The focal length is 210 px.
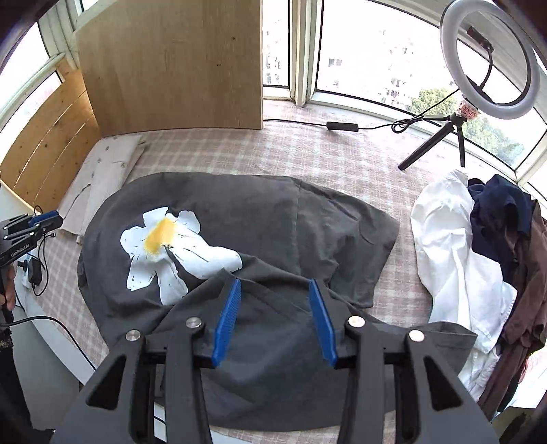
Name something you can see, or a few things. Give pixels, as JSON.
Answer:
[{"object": "tripod", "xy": [456, 121]}]

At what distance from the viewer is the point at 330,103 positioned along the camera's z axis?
39.8 centimetres

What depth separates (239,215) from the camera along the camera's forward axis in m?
0.275

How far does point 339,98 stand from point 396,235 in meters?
0.335

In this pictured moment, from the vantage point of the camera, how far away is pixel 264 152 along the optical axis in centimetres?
34.2

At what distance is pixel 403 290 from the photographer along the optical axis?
0.791ft

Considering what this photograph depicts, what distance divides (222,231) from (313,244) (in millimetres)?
119

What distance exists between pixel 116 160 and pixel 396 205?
510 mm

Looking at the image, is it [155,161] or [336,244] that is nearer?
[336,244]

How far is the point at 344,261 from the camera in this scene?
25.7cm

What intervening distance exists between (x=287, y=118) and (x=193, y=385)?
43.3 cm

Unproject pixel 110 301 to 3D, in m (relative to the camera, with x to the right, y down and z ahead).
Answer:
(-0.212, 0.095, 0.196)

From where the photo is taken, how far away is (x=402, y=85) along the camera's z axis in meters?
0.340

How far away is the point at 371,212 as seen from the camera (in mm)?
282

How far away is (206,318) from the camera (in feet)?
0.234

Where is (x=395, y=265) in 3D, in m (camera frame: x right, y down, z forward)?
(0.167, 0.052, 0.256)

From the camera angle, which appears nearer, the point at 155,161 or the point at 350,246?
the point at 350,246
